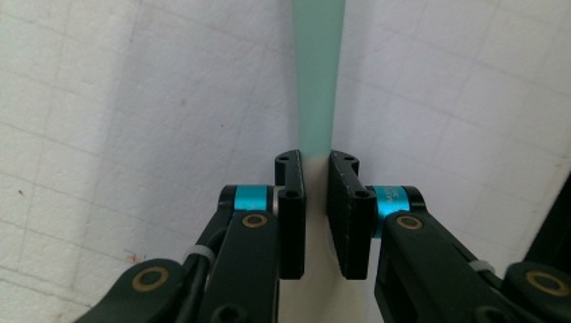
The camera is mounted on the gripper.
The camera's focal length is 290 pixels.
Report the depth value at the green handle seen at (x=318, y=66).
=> 9.2 cm.
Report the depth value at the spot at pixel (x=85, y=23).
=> 10.4 cm.
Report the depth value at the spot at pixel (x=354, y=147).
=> 10.9 cm.
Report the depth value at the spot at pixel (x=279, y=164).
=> 9.0 cm.
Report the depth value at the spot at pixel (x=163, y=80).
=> 10.7 cm.
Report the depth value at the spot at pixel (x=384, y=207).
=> 7.4 cm.
